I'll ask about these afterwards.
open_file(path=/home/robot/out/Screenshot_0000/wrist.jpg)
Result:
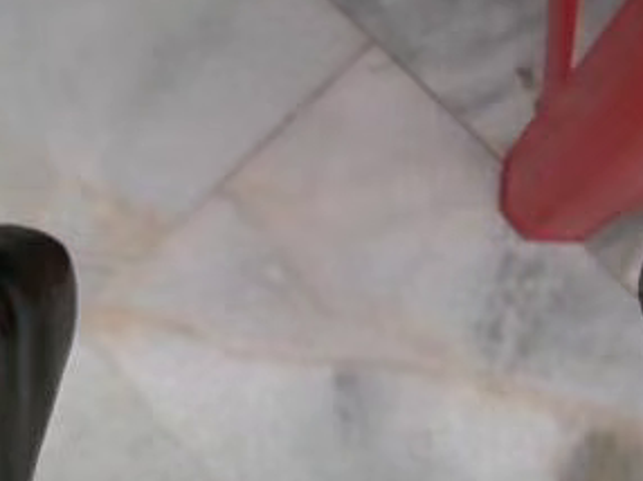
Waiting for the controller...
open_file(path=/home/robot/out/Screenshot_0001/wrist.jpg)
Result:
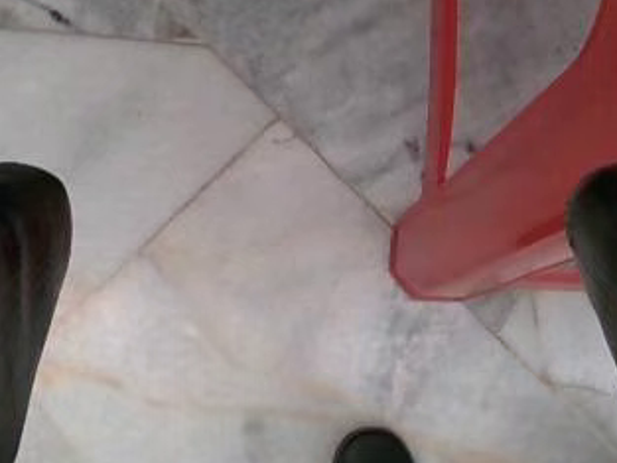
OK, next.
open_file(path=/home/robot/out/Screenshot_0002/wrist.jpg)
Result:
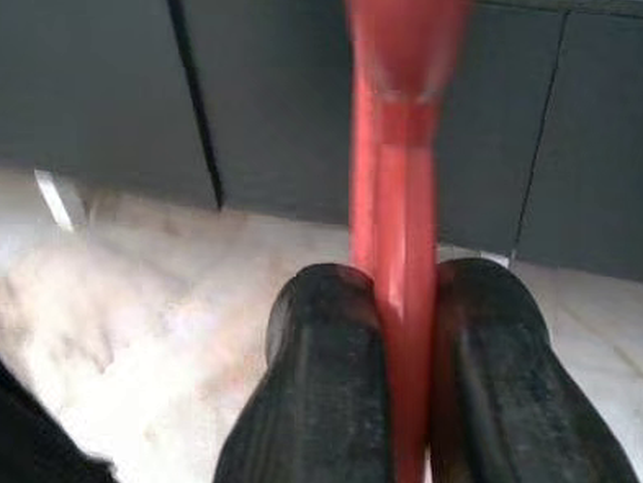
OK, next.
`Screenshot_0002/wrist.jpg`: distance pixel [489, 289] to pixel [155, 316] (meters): 0.999
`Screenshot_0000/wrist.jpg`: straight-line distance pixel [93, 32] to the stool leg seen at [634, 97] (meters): 0.430
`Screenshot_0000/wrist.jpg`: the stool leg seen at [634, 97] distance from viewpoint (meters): 0.452
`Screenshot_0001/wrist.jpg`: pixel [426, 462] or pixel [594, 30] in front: pixel [594, 30]
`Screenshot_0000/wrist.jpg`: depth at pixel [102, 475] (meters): 0.649
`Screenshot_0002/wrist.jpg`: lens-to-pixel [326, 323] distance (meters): 0.075
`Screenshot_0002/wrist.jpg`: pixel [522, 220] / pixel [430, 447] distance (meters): 0.684
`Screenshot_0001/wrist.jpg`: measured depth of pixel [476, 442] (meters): 0.655
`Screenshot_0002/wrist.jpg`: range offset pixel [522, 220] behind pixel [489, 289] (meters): 0.648
